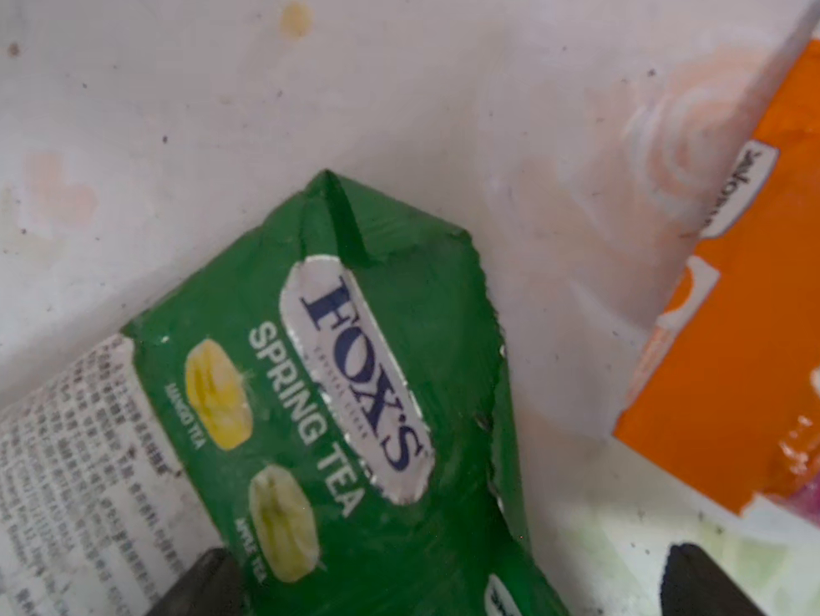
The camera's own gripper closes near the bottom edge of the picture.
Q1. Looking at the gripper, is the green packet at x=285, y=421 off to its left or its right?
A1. The answer is left.

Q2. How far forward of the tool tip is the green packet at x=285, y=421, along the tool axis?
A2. Still 0.6in.

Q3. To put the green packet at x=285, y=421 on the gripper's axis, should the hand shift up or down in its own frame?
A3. It's up in the gripper's frame.

